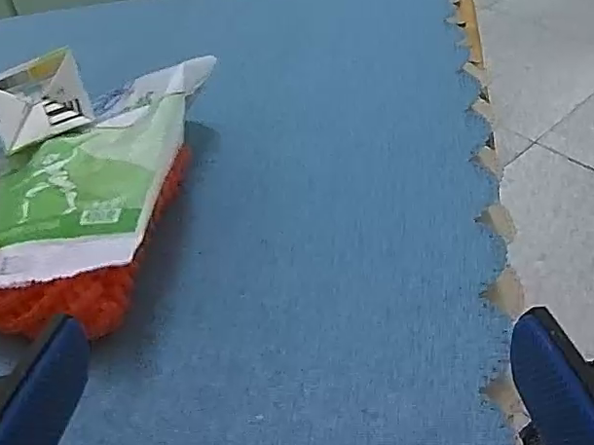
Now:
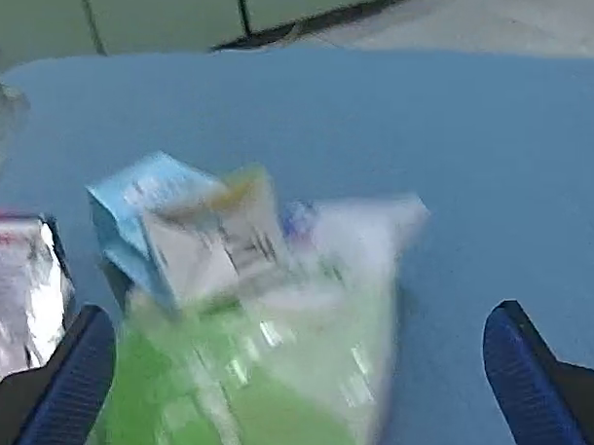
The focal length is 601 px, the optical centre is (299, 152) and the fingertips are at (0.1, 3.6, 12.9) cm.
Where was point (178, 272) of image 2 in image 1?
[9, 126]
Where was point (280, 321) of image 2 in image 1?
[104, 133]
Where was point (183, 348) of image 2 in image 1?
[41, 159]
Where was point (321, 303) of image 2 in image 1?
[137, 116]
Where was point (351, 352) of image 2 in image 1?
[152, 136]
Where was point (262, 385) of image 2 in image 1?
[92, 163]
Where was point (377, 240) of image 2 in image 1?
[183, 79]
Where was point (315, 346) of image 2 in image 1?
[126, 136]
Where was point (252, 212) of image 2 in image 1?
[64, 81]
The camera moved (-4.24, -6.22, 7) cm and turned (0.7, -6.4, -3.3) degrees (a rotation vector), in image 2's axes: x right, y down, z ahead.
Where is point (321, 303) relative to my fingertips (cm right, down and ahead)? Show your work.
Match in image 1: (137, 116)
Lens distortion: small
Without the rotation = (137, 116) rotated by (-0.7, 6.4, 3.3) degrees = (209, 117)
Parallax in y = 117 - 303 = -186 px
Pixels from centre = 117 - 152 = -35 px
Depth = (focal length * move down - pixels from centre * move ahead) / parallax = (601 * (-6.22) - (-35) * 7) / (-186) = (-3738.22 - (-245)) / (-186) = -3493.22 / (-186) = 18.8 cm
Right of the camera = (x - centre x) * depth / focal length = (321 - 299) * 18.8 / 601 = 0.7 cm
Down from the camera = (y - centre y) * depth / focal length = (303 - 152) * 18.8 / 601 = 4.7 cm
From the fingertips = (right, down, depth) - fingertips = (0.7, 4.7, 18.8) - (0.1, 3.6, 12.9) = (0.6, 1.1, 5.9) cm
Would the fingertips close on that exact spot? no
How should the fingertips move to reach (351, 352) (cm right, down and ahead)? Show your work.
Match in image 1: (152, 136)
Lens distortion: small
Without the rotation = (152, 136) rotated by (-0.7, 6.4, 3.3) degrees = (222, 137)
Parallax in y = 137 - 352 = -215 px
Pixels from centre = 137 - 152 = -15 px
Depth = (focal length * move down - pixels from centre * move ahead) / parallax = (601 * (-6.22) - (-15) * 7) / (-215) = (-3738.22 - (-105)) / (-215) = -3633.22 / (-215) = 16.9 cm
Right of the camera ≈ 1.5 cm
Down from the camera ≈ 5.9 cm
From the fingertips = (right, down, depth) - fingertips = (1.5, 5.9, 16.9) - (0.1, 3.6, 12.9) = (1.4, 2.3, 4.0) cm
Would the fingertips close on that exact spot? no
